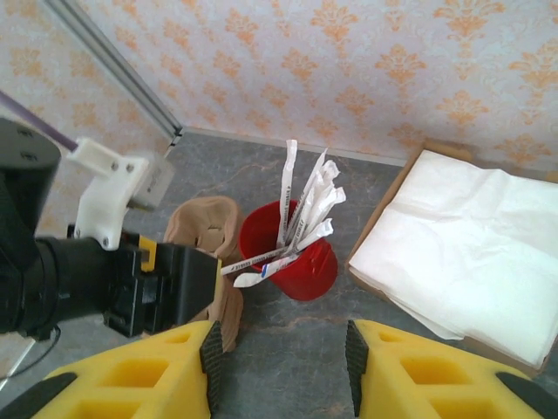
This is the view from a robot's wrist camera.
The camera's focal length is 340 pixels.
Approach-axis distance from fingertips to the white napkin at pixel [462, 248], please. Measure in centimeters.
25.5cm
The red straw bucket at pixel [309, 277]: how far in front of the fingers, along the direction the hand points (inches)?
10.3in
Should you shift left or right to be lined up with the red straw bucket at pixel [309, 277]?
right
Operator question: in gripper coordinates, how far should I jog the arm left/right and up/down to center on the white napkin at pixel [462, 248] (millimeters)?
203mm to the right; 137mm down
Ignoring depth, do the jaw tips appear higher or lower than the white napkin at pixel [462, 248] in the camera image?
lower
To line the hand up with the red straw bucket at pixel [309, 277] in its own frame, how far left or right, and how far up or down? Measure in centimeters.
3.1cm to the right; 18.2cm down
